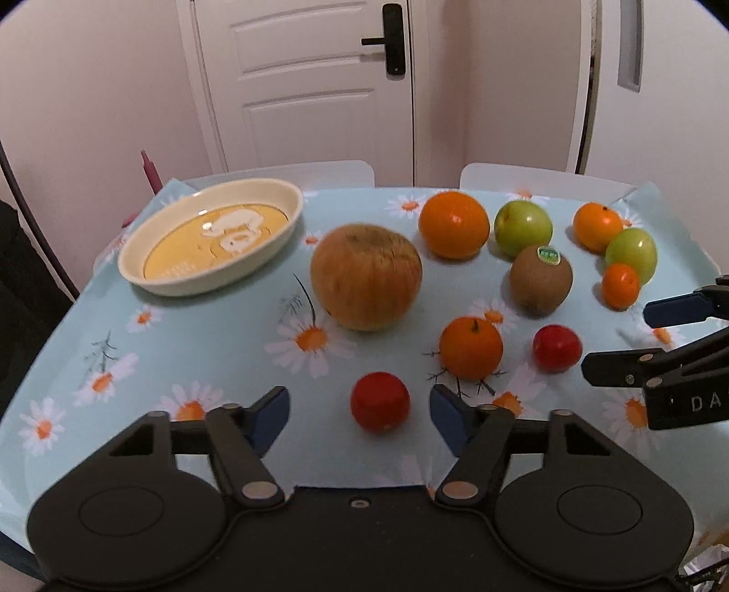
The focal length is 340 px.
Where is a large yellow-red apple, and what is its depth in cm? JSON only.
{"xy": [366, 276], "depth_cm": 18.8}
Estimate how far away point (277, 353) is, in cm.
22.4
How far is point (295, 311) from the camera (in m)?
0.252
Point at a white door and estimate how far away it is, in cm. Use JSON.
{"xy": [301, 82], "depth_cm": 99.3}
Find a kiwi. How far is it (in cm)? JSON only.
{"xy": [540, 280], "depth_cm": 21.4}
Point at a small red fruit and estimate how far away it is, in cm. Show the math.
Pixel: (379, 401)
Edge pixels: (352, 416), (407, 388)
Size in the image = sqrt((407 - 352)^2 + (416 - 388)^2) = 62 px
True size: about 3.1 cm
Depth = focal length * true size / size in the image = 340 * 3.1 / 62 = 17.0 cm
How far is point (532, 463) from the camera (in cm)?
15.4
